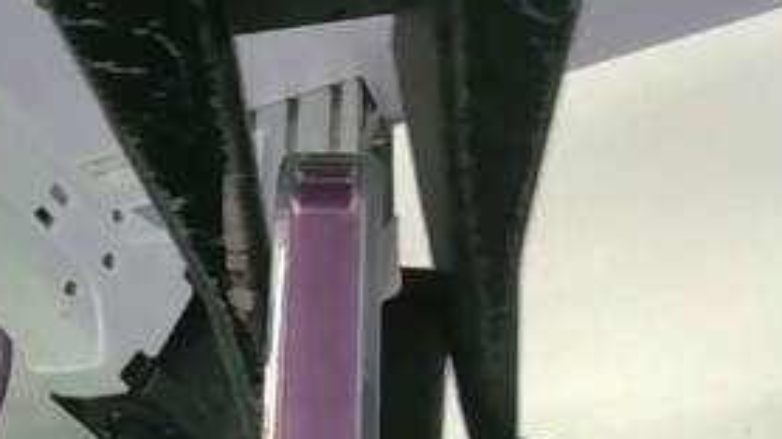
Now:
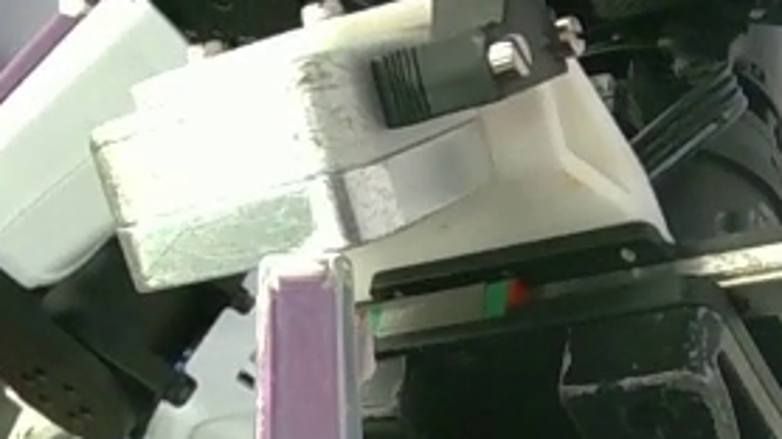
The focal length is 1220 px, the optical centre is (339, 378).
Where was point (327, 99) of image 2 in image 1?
out of view
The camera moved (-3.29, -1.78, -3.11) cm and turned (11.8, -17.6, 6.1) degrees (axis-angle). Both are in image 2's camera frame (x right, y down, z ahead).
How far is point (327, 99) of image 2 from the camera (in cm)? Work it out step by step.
Same point in image 1: out of view, so can't triangulate
Depth ≈ 14.2 cm
